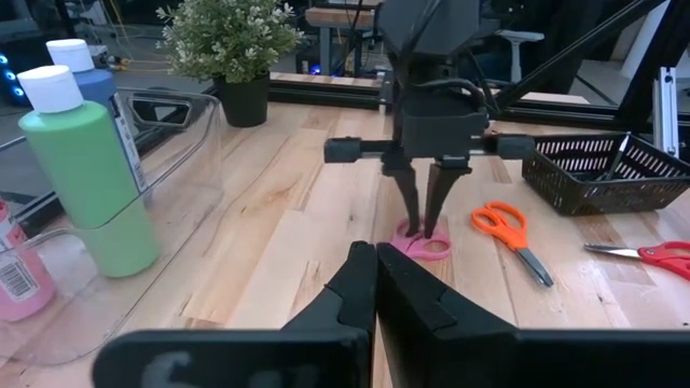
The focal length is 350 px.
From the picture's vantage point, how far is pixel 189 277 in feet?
0.977

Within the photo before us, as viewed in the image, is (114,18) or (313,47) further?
(114,18)

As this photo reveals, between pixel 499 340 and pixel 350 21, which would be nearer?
pixel 499 340

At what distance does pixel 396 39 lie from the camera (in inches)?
9.20

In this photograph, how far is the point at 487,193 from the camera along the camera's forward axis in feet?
1.373

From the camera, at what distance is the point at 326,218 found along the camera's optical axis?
372 millimetres

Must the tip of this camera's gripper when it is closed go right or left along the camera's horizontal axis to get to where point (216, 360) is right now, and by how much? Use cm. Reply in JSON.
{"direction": "left", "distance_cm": 2.3}

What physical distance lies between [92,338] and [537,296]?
0.344 meters

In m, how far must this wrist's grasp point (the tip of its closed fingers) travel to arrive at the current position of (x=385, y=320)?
0.024

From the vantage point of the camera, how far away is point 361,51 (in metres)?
2.429

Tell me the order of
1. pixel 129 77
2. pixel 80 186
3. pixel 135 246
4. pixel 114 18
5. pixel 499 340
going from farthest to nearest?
pixel 114 18 → pixel 129 77 → pixel 135 246 → pixel 80 186 → pixel 499 340

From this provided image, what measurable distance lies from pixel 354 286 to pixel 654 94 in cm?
66.6

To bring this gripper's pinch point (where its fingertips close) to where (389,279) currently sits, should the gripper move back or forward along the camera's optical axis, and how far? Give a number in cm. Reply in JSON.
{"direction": "back", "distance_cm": 2.6}

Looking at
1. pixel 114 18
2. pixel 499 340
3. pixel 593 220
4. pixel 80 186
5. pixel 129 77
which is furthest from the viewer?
pixel 114 18

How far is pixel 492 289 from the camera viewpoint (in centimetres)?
29.8

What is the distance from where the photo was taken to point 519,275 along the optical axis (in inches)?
12.27

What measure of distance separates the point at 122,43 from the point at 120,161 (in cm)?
451.5

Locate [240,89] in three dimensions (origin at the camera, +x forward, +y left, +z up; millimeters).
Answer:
(511, 156, 157)

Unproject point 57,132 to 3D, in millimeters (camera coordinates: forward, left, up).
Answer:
(220, 185, 42)

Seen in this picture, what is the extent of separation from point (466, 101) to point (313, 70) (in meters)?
2.271

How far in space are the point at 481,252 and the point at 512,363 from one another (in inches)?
12.58

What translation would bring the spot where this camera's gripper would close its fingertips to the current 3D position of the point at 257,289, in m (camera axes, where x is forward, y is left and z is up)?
(0.180, 0.085, -0.058)

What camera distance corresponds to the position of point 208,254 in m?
0.321

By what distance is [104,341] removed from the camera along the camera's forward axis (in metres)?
0.246

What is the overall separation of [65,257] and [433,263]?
324 millimetres

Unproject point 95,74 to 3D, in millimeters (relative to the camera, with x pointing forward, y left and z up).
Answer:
(294, 215, 104)

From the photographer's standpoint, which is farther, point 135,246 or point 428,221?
point 428,221
